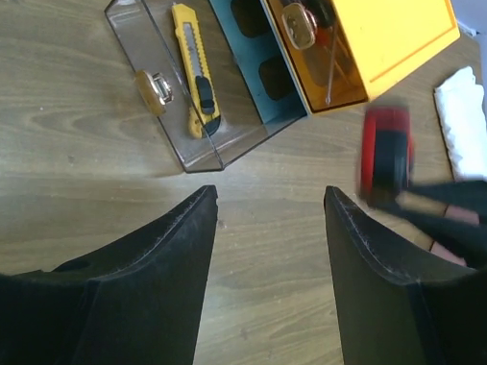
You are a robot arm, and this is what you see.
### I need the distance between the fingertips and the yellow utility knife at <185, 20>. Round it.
about 10 inches

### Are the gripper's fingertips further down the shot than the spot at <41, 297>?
no

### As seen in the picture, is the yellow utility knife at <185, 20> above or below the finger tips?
above

